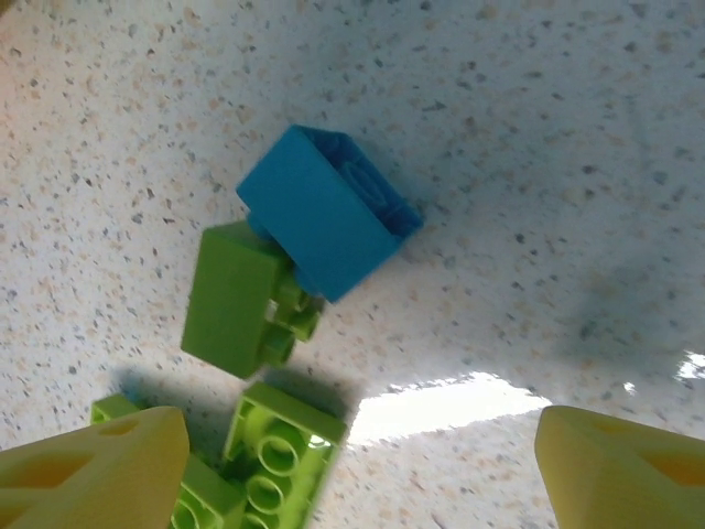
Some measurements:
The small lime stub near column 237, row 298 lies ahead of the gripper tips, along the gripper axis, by 1.4 cm.
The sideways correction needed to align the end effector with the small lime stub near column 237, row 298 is 2.7 cm left.
